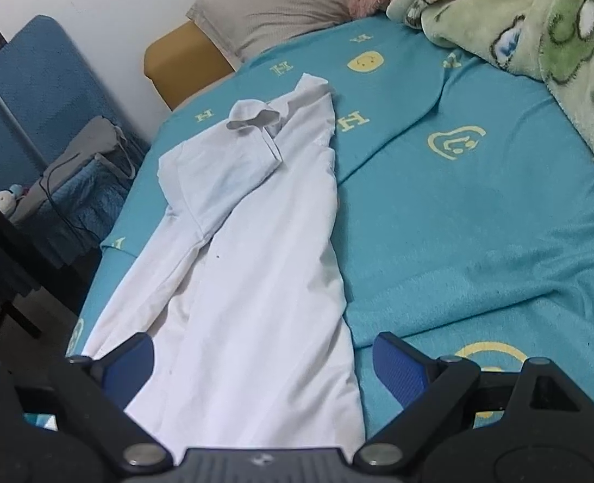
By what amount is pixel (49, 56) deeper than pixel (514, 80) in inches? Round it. 26in.
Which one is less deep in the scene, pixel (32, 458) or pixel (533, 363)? Pixel (32, 458).
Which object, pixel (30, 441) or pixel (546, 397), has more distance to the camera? Pixel (546, 397).
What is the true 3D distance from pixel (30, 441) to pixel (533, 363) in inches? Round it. 4in.
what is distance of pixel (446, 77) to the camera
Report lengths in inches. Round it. 21in.
